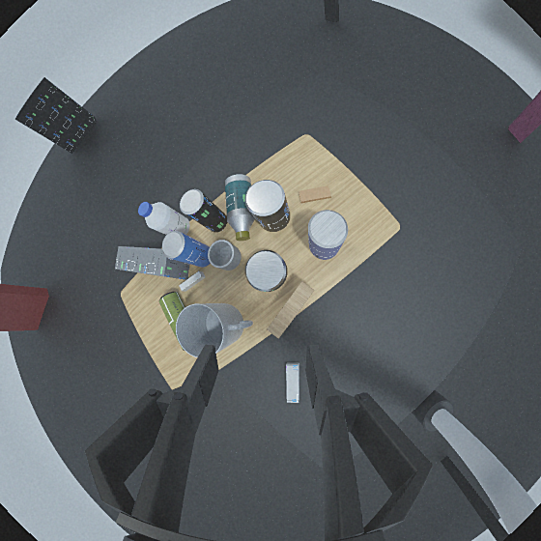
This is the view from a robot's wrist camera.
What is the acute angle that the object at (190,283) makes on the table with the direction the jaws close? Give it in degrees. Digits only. 31
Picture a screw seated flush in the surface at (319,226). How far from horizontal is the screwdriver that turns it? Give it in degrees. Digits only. 90
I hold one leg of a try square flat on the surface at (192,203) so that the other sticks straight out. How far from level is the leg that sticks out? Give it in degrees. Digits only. 89
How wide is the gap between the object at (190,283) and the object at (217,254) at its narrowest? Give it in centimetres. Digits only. 4.3
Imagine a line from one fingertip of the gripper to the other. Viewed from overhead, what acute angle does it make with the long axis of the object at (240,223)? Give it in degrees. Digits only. 84
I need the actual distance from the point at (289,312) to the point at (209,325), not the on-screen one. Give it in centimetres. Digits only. 20.6
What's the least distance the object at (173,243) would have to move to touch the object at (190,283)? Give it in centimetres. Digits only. 1.1
